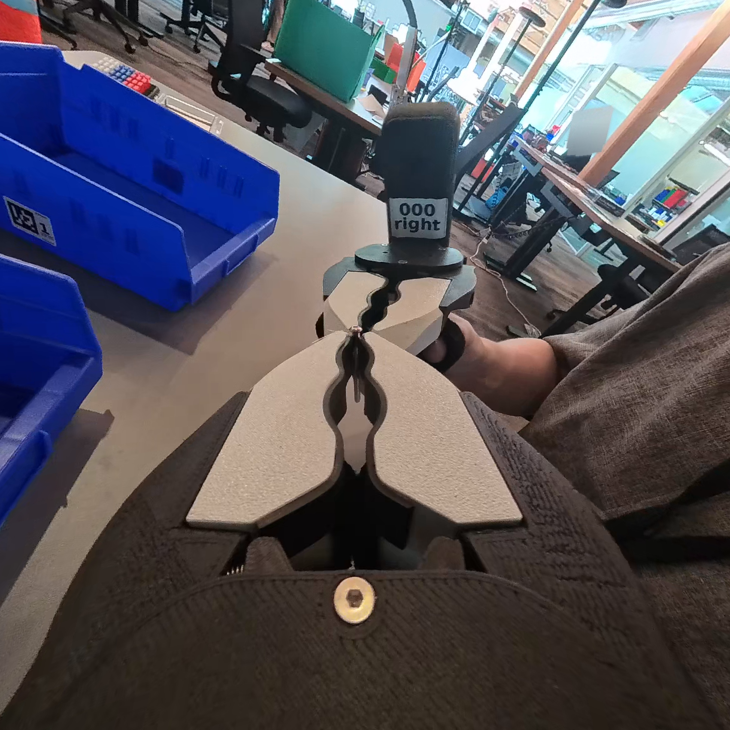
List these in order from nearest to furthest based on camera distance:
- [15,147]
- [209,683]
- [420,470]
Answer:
1. [209,683]
2. [420,470]
3. [15,147]

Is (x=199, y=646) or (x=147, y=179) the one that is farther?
(x=147, y=179)

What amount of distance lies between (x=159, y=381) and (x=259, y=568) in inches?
11.00

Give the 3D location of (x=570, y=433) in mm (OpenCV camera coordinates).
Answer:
(193, 64, 328)

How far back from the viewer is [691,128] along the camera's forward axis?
399.3 cm

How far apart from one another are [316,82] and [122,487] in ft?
6.616

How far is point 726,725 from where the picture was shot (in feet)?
0.592

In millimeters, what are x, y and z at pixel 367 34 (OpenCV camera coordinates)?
(11, -1454, 1513)

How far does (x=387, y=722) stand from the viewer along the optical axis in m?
0.039

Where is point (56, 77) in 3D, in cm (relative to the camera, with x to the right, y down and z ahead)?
(-35.8, -33.3, 39.1)

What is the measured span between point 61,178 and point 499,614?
0.374 meters

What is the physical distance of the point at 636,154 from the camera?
438.5 cm

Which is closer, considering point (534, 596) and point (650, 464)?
point (534, 596)

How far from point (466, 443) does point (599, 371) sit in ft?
1.077

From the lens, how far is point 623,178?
179.66 inches

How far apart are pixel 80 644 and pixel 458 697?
5.1 cm

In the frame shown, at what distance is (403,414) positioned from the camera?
88 mm

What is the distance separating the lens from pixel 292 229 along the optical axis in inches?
22.07

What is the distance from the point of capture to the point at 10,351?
0.217 meters

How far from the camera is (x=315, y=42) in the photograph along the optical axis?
1.539 metres

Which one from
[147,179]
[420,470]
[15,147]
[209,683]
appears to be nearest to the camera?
[209,683]

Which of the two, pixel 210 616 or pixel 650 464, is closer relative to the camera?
pixel 210 616

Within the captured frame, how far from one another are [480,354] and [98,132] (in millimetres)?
530
